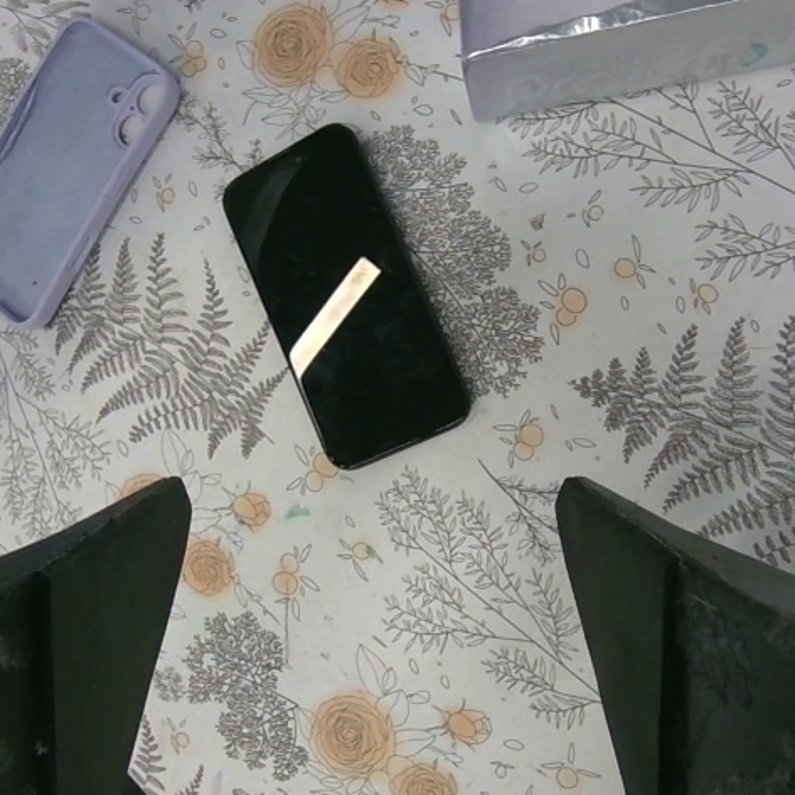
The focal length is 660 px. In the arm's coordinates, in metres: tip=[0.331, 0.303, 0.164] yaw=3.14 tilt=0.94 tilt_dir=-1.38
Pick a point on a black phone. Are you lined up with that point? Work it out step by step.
Black phone: at (374, 369)
Going straight down, the gripper lands at: (459, 468)
Error right in the picture: about -0.035 m
Error up in the picture: about 0.044 m
Picture right, in the arm's axes = (cos(yaw), sin(yaw)) = (cos(3.14), sin(3.14)) = (-1.000, 0.002)
Picture up, in the arm's axes = (-sin(yaw), cos(yaw)) = (-0.002, -1.000)
Move = error right * picture right + error up * picture up = -0.035 * (-1.000, 0.002) + 0.044 * (-0.002, -1.000) = (0.035, -0.044) m
New position = tip + move = (0.331, 0.303) + (0.035, -0.044) = (0.366, 0.259) m
Distance to move = sqrt(0.035^2 + (-0.044)^2) = 0.056 m
Lined up (within 0.02 m)? 0.056 >= 0.02, so no
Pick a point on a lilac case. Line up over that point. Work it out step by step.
Lilac case: at (59, 169)
Going straight down, the gripper lands at: (459, 468)
Error right in the picture: about -0.206 m
Error up in the picture: about 0.156 m
Picture right, in the arm's axes = (cos(yaw), sin(yaw)) = (cos(3.14), sin(3.14)) = (-1.000, 0.002)
Picture up, in the arm's axes = (-sin(yaw), cos(yaw)) = (-0.002, -1.000)
Move = error right * picture right + error up * picture up = -0.206 * (-1.000, 0.002) + 0.156 * (-0.002, -1.000) = (0.206, -0.156) m
New position = tip + move = (0.331, 0.303) + (0.206, -0.156) = (0.537, 0.147) m
Distance to move = sqrt(0.206^2 + (-0.156)^2) = 0.258 m
Lined up before moving (within 0.02 m)? 0.258 >= 0.02, so no
